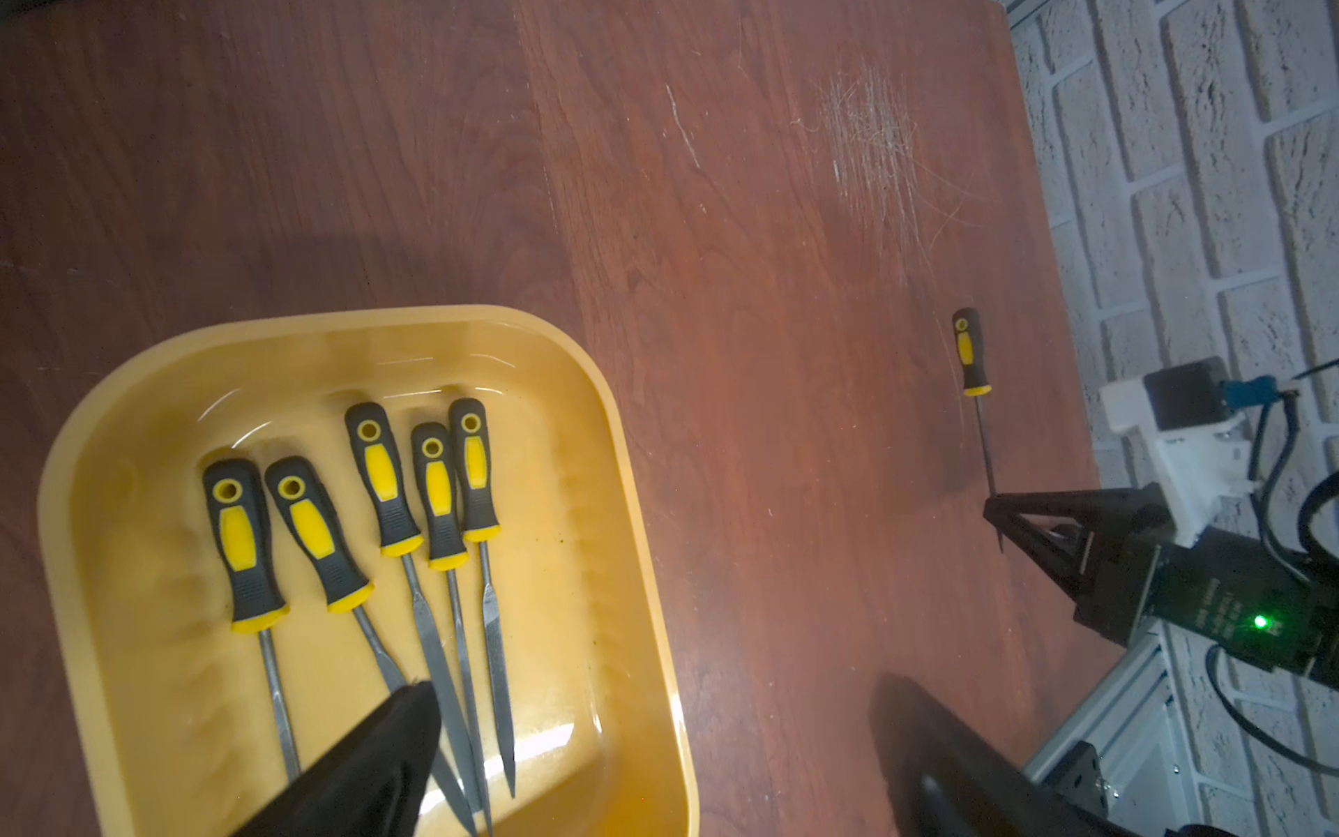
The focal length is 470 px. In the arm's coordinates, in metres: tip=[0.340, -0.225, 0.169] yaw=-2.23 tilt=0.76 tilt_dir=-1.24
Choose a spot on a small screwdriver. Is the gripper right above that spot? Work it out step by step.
Small screwdriver: pixel (234, 495)
Going straight down, the gripper lands at: (512, 584)
Offset right in the image: about -0.108 m
Offset up in the image: about 0.040 m
Image right, in the arm's axes = (cos(yaw), sin(yaw)) = (cos(-2.23), sin(-2.23)) = (-0.612, -0.790)
Image up, in the arm's axes = (-sin(yaw), cos(yaw)) = (0.790, -0.612)
Move = offset right * image right + offset up * image up = -0.108 * (-0.612, -0.790) + 0.040 * (0.790, -0.612) = (0.098, 0.061) m
New position = tip + move = (0.340, -0.225) + (0.098, 0.061) = (0.438, -0.164) m
Length of the move = sqrt(0.098^2 + 0.061^2) = 0.115 m
Lined up (within 0.02 m)? 0.115 >= 0.02, so no
